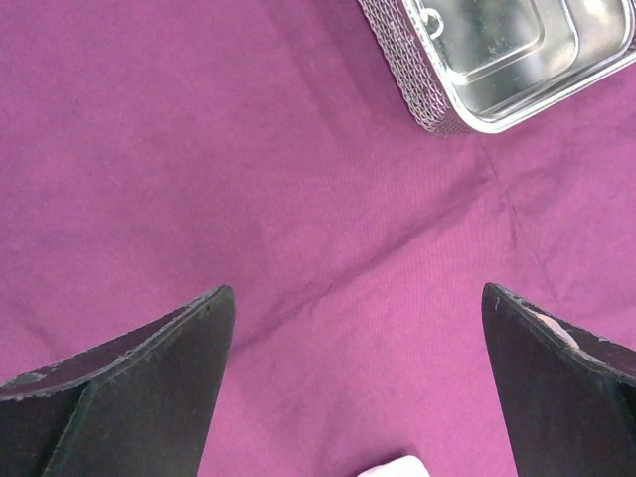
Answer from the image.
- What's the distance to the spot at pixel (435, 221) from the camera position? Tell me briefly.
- About 31 cm from the camera.
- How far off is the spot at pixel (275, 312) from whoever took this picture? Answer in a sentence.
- It's about 29 cm away.
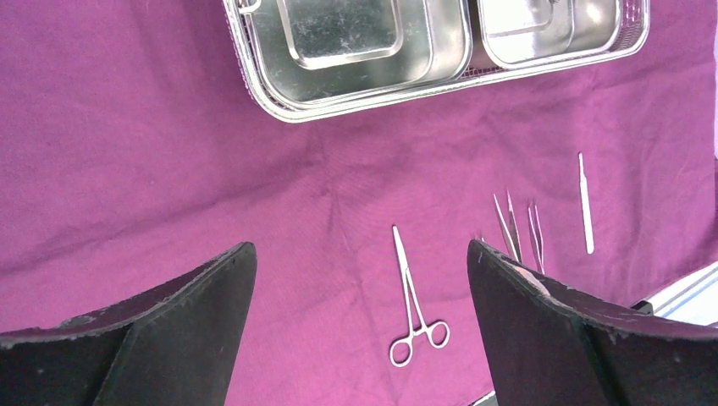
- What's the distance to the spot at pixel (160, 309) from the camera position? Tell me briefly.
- About 8 cm from the camera.
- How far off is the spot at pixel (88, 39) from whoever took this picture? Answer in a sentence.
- It's about 23 cm away.
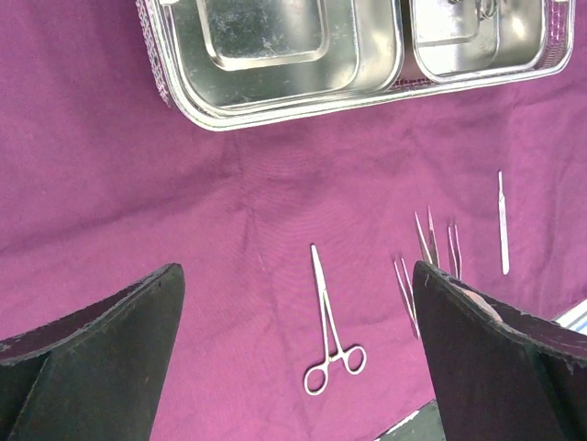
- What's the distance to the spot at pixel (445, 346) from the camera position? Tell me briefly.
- About 11 cm from the camera.
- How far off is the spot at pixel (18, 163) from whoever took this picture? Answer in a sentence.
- It's about 23 cm away.
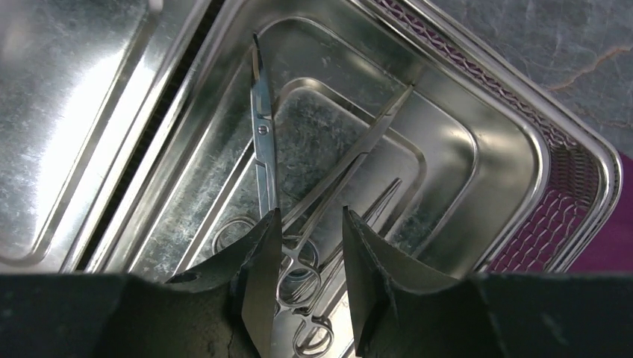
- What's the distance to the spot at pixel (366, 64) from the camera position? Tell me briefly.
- About 17 cm from the camera.
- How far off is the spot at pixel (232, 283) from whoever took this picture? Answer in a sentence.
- It's about 7 cm away.
